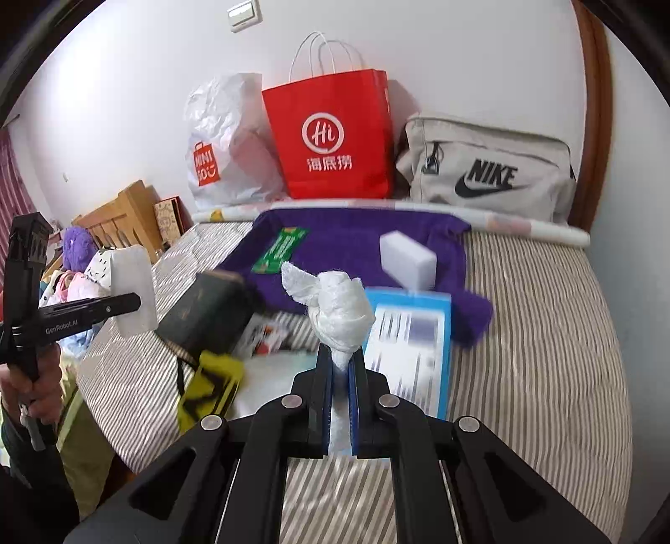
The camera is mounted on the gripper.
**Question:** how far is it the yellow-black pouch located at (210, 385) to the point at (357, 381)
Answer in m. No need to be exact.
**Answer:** My estimate is 0.21 m.

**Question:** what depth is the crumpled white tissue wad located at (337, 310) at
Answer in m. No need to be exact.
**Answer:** Around 0.11 m.

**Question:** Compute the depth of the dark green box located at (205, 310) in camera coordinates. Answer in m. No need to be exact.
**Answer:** Close to 0.27 m.

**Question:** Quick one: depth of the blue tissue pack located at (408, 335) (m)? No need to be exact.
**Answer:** About 0.21 m.

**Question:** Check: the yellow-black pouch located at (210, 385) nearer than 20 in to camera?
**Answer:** yes

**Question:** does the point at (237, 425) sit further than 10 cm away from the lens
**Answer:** no

